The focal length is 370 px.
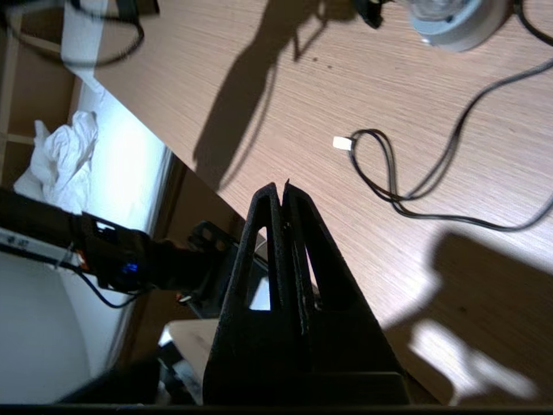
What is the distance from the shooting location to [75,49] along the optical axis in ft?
6.346

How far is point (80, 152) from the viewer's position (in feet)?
6.450

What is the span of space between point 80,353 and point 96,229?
1.607m

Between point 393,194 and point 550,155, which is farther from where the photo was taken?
point 393,194

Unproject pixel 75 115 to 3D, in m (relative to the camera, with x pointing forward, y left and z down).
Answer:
(2.041, 1.133, -0.518)

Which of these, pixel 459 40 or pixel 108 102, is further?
pixel 108 102

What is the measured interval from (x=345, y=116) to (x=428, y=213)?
0.440 ft

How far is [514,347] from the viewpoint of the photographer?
0.890 feet

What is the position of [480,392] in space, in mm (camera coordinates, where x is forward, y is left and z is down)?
(284, -149, 136)

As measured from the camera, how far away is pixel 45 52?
2095 mm

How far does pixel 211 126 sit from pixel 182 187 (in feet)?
3.146

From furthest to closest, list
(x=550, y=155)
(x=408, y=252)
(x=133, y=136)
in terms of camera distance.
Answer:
(x=133, y=136)
(x=408, y=252)
(x=550, y=155)

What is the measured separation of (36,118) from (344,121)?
2368 mm

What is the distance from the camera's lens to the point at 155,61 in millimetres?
775

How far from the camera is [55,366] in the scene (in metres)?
1.681

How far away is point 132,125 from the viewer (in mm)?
1613

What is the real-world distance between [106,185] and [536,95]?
1846mm

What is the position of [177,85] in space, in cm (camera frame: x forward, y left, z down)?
(69.4, 18.7, -22.9)

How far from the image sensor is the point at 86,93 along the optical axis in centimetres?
214.8

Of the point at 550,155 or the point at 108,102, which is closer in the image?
the point at 550,155

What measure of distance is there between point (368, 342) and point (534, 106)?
27.2cm

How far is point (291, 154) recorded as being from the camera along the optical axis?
0.450m

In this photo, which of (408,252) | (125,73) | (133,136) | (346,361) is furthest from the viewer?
(133,136)
